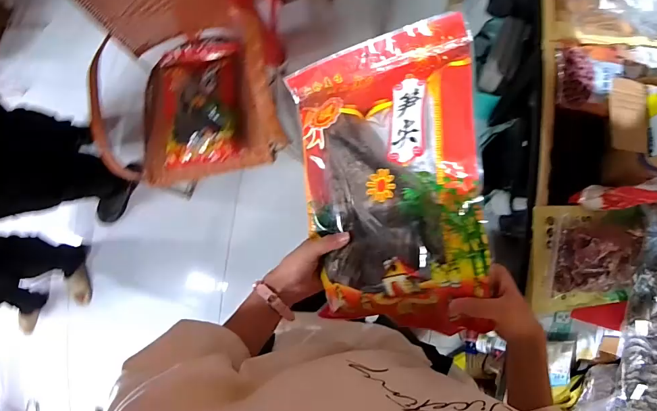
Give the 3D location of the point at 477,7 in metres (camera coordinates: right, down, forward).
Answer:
(0.592, -0.792, 1.456)

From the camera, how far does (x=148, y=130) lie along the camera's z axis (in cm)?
117.9

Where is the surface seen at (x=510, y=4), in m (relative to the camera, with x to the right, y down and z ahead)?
(0.730, -0.807, 1.418)

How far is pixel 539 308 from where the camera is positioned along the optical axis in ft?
2.555

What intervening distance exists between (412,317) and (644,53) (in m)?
0.867

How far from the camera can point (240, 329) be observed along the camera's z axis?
497mm

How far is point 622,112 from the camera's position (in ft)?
1.948

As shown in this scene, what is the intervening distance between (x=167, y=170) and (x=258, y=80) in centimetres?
40.7

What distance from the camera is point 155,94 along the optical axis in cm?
116.3

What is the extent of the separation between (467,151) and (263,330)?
324mm

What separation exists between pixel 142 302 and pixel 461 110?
1652 millimetres

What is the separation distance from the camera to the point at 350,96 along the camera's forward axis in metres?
0.518

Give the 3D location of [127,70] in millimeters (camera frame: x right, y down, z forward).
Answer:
(-885, -543, 1568)

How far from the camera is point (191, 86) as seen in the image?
1105mm

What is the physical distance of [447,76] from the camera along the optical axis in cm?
43.4

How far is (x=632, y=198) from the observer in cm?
64.8

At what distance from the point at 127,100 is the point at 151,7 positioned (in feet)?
2.542
